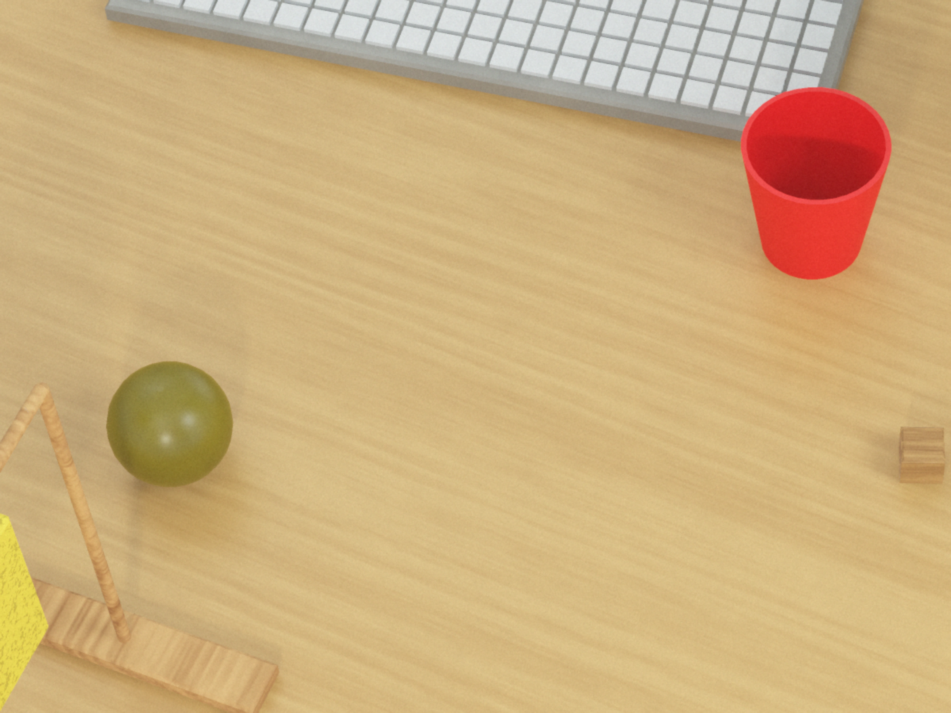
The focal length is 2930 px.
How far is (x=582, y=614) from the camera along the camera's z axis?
1.508 metres

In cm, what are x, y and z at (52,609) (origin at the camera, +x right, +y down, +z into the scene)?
(-21.9, 13.1, 151.6)

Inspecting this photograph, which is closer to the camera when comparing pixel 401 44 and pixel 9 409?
pixel 9 409

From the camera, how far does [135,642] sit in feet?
4.928

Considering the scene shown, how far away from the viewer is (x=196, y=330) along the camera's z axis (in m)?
1.625

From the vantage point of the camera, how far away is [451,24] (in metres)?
1.718

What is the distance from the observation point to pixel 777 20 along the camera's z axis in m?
1.703

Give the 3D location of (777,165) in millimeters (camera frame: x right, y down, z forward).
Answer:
(167, -106, 1618)

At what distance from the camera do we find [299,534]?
1.547 m

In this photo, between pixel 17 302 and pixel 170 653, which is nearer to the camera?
pixel 170 653

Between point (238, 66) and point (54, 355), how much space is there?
22.3cm

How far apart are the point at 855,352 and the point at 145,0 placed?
0.480 m

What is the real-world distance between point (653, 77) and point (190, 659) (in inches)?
17.55

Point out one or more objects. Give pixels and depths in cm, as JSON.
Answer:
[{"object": "block", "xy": [922, 455], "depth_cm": 152.3}]

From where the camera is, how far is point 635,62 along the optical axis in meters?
1.692

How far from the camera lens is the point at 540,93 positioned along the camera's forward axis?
1.691 meters

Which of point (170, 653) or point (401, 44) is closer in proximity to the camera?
point (170, 653)

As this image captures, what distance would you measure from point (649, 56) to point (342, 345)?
25.4 centimetres
